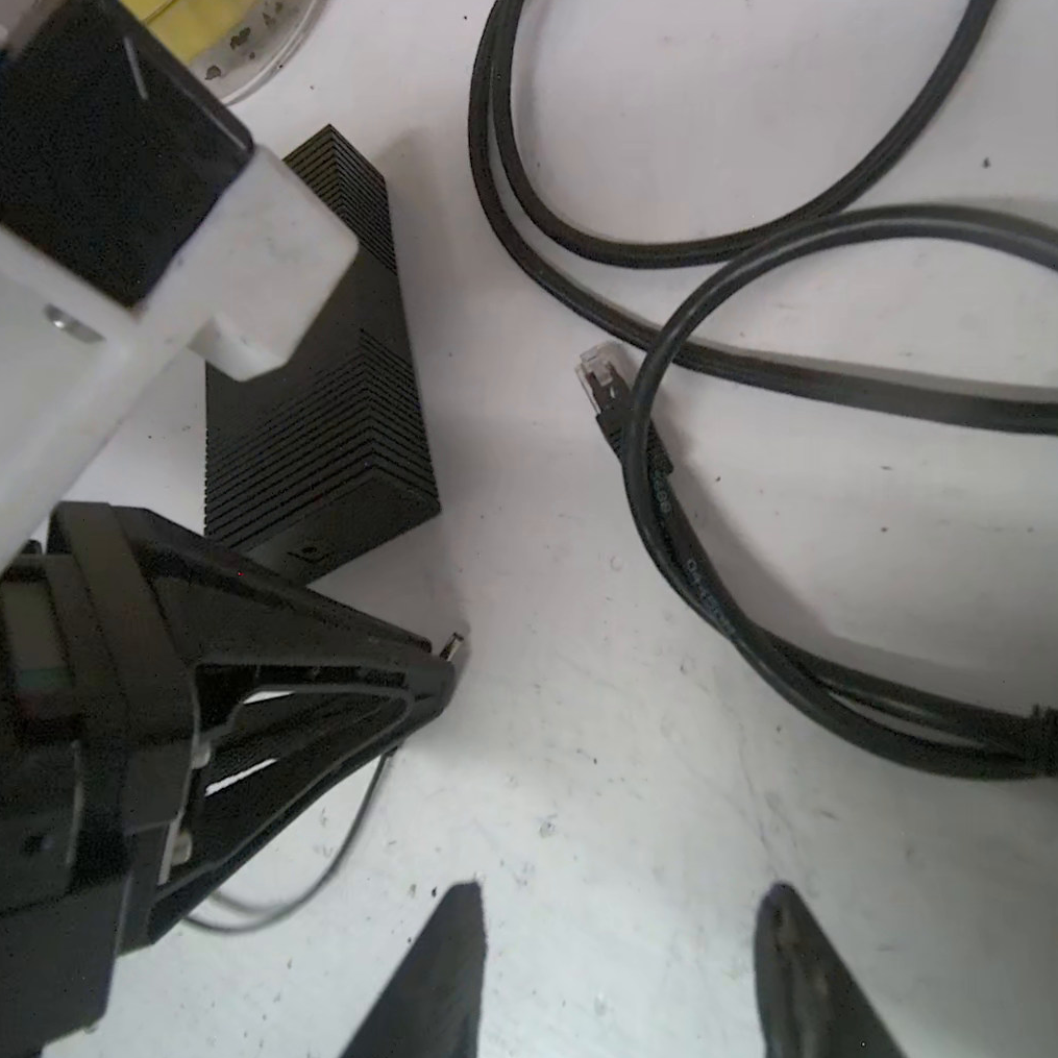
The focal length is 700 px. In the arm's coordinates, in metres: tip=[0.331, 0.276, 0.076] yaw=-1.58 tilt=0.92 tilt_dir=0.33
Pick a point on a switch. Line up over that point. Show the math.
Switch: pixel (326, 411)
Spot straight below the gripper: (736, 881)
Offset right in the image ≈ -0.107 m
Offset up in the image ≈ 0.116 m
Image right, in the arm's axes = (cos(yaw), sin(yaw)) = (cos(-1.58), sin(-1.58)) = (-0.009, -1.000)
Image up, in the arm's axes = (-sin(yaw), cos(yaw)) = (1.000, -0.009)
Move = offset right × image right + offset up × image up = -0.107 × (-0.009, -1.000) + 0.116 × (1.000, -0.009) = (0.117, 0.106) m
New position = tip + move = (0.331, 0.276) + (0.117, 0.106) = (0.448, 0.382) m
Length of the move = √(0.117² + 0.106²) = 0.158 m
Lined up already (within 0.02 m)? 0.158 ≥ 0.02, so no
